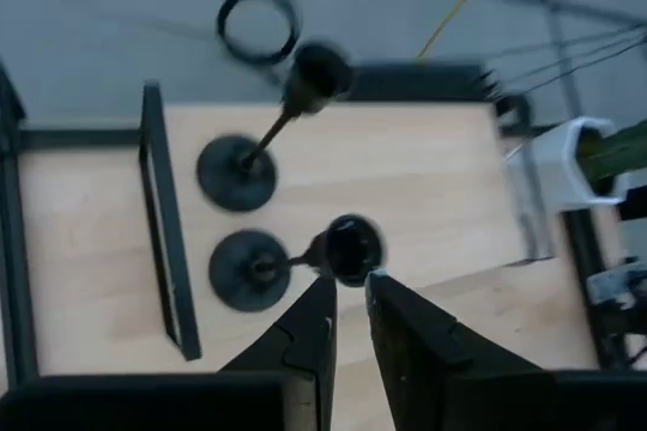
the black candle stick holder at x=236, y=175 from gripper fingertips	8.8 inches.
